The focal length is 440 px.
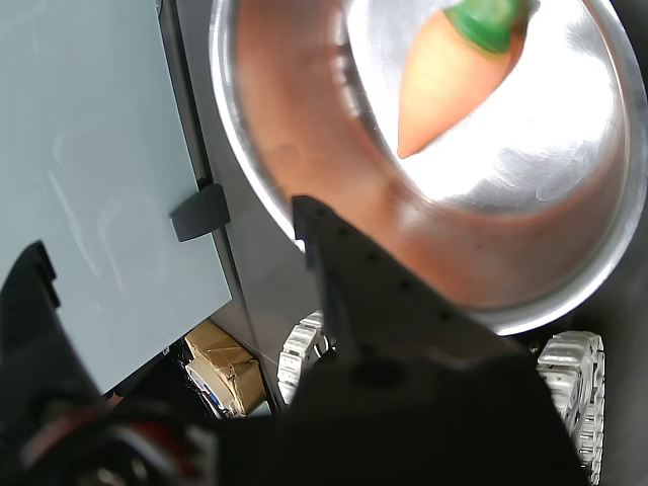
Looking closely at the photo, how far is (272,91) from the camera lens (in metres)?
0.244

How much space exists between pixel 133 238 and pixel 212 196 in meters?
0.102

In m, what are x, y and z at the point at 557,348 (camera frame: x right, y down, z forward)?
(0.147, 0.062, 0.222)

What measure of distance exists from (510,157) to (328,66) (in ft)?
0.412

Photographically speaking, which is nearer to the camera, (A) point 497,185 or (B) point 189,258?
(A) point 497,185

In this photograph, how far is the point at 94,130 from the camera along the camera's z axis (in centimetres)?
36.8

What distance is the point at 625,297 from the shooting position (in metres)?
0.218

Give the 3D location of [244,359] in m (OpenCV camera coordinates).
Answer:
(-0.113, 0.188, 0.695)

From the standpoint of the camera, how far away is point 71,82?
331mm

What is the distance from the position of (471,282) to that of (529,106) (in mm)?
104

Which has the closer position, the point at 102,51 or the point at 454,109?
the point at 454,109

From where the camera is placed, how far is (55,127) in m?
0.336

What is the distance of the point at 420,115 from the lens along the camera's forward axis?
9.24 inches

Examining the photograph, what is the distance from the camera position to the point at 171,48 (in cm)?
38.7

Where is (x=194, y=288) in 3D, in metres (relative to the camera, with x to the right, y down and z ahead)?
(-0.148, 0.053, 0.531)

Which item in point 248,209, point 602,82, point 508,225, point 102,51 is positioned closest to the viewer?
point 602,82

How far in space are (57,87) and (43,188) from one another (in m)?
0.098

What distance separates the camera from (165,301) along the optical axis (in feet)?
1.650

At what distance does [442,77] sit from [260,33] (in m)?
0.101

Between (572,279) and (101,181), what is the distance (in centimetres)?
40.7

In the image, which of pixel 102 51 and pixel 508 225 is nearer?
pixel 508 225

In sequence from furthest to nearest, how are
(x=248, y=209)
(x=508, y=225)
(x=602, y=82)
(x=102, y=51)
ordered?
(x=248, y=209), (x=102, y=51), (x=508, y=225), (x=602, y=82)

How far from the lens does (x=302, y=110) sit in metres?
0.258
